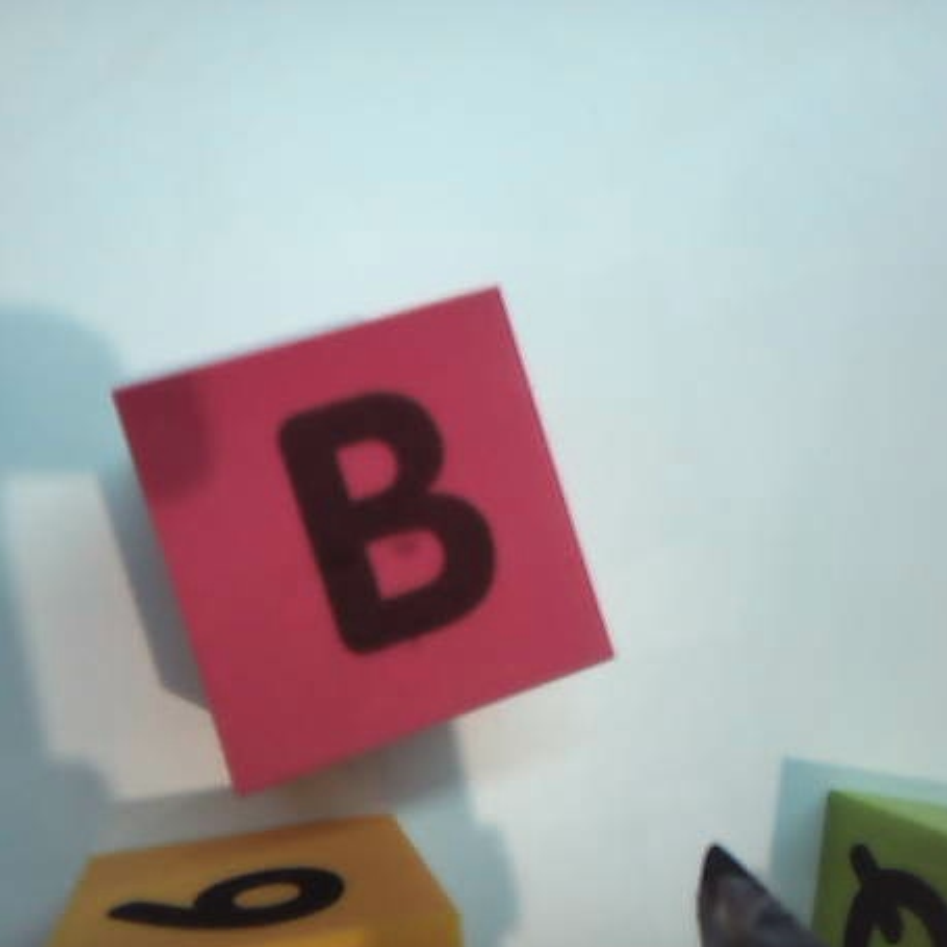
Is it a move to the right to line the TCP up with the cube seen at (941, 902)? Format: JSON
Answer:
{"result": true}
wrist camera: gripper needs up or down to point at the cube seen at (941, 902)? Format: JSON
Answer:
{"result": "down"}
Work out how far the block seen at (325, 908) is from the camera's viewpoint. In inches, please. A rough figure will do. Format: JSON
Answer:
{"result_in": 5}
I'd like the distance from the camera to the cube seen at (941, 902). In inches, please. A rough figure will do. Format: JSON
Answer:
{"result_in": 6}
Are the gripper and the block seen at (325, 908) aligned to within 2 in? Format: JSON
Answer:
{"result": true}
